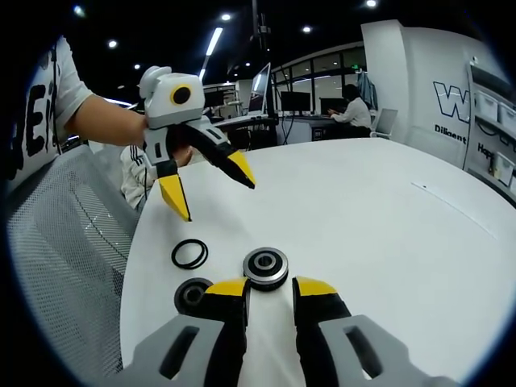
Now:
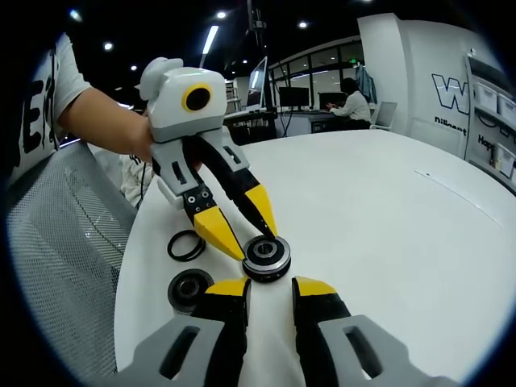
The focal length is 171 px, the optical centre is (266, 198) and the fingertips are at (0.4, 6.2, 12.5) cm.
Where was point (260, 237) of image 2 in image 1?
[260, 249]
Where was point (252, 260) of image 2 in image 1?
[253, 271]
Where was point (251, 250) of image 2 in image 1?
[251, 262]
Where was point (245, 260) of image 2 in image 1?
[246, 271]
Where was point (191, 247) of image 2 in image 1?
[195, 255]
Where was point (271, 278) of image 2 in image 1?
[270, 288]
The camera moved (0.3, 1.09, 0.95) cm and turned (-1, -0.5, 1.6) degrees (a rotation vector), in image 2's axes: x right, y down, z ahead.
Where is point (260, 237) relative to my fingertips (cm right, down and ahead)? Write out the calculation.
Match in image 1: (260, 249)
Lens distortion: small
Corrected for the turn = (260, 249) rotated by (1, 0.5, -1.6) degrees = (263, 246)
Shift in y = 246 − 237 = 9 px, too small to triangulate
Estimated depth ≈ 15.1 cm
Right of the camera = (x − centre x) × depth / focal length = (260 − 266) × 15.1 / 171 = -0.5 cm
Down from the camera = (y − centre y) × depth / focal length = (237 − 198) × 15.1 / 171 = 3.4 cm
From the fingertips = (right, down, depth) − fingertips = (-0.5, 3.4, 15.1) − (0.4, 6.2, 12.5) = (-0.9, -2.8, 2.6) cm
Between the fingers? no
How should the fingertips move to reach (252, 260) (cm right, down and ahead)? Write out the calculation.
Match in image 1: (253, 271)
Lens distortion: small
Corrected for the turn = (253, 271) rotated by (1, 0.5, -1.6) degrees = (257, 268)
Shift in y = 268 − 260 = 8 px, too small to triangulate
Estimated depth ≈ 13.2 cm
Right of the camera ≈ -1.1 cm
Down from the camera ≈ 5.0 cm
From the fingertips = (right, down, depth) − fingertips = (-1.1, 5.0, 13.2) − (0.4, 6.2, 12.5) = (-1.5, -1.2, 0.7) cm
Between the fingers? maybe
